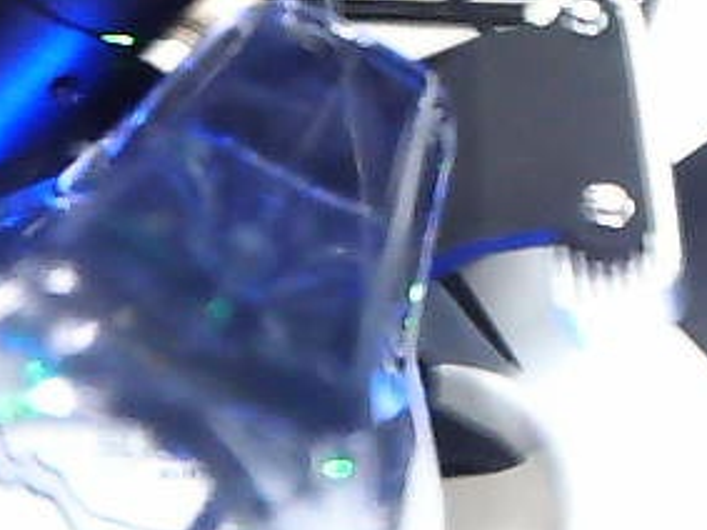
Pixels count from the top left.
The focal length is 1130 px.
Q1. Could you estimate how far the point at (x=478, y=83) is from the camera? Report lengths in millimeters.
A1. About 211 millimeters.

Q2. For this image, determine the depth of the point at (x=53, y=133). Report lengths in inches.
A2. About 7.8 inches.

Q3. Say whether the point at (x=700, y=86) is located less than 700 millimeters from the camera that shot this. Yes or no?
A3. Yes.

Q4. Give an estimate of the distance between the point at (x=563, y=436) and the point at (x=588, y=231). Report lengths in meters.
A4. About 0.227 meters.

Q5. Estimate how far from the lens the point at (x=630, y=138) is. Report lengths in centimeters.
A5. About 19.5 centimeters.

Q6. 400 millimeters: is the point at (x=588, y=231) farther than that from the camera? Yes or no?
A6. No.

